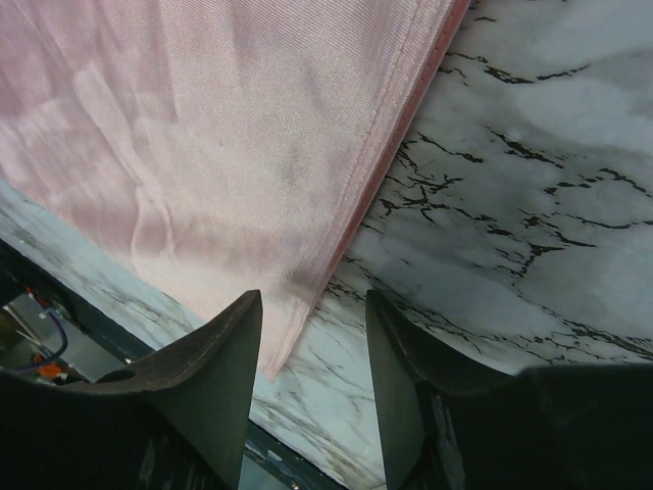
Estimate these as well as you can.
Straight-line distance, the spot at pixel x=628, y=177 to the spot at pixel x=144, y=288? (Unit: cm) A rough figure will do. Just the number.
=> 29
How much is the distance from the spot at pixel x=239, y=441 to the spot at pixel x=444, y=290? (Unit: cm) A rough figure will do. Just the number.
=> 8
Please report the distance between the lens and the spot at pixel x=444, y=290. (Unit: cm) A rough figure will do. Just the number.
=> 13
Between the spot at pixel x=289, y=309 and the spot at pixel x=625, y=64, what's the distance? (Unit: cm) A rough figure will do. Just the number.
=> 15
